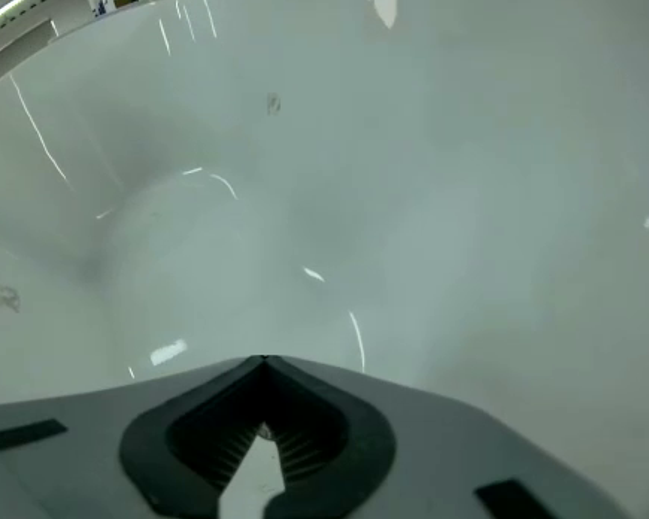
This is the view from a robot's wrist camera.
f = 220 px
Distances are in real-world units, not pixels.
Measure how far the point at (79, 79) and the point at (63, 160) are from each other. 21.9 cm
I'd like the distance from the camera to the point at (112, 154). 38.9 cm
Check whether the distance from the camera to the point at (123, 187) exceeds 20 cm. yes
